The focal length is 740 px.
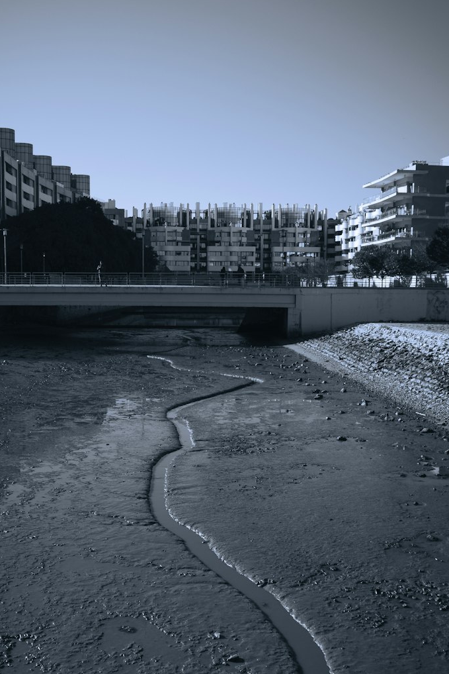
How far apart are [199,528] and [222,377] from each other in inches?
758

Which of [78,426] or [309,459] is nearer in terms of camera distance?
[309,459]

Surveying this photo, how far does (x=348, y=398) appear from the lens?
24427 mm

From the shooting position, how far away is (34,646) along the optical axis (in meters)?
6.96

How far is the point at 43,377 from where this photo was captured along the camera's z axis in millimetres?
28664

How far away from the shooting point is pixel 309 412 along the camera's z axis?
21415mm

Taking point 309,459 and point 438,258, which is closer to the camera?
point 309,459

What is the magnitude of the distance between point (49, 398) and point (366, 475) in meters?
12.6

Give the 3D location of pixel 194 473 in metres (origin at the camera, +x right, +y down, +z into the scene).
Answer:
(-0.57, 2.60, 13.97)

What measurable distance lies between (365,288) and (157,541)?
138 feet

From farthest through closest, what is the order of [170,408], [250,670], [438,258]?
[438,258], [170,408], [250,670]

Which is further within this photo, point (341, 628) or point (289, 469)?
point (289, 469)

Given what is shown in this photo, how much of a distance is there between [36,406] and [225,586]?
46.6ft

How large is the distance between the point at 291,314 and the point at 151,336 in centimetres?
1012

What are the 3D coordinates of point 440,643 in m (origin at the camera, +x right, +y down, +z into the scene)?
(2.13, 3.02, 7.21)

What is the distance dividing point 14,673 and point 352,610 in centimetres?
362

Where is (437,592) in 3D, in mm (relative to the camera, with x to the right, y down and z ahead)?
(2436, 2919, 8417)

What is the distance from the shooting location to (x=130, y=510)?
11395mm

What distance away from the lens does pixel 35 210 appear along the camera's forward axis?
7194 centimetres

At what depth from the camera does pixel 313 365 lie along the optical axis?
35.3 metres

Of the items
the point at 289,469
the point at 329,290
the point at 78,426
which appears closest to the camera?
the point at 289,469

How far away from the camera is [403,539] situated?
1024 centimetres

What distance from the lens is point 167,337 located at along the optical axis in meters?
51.9
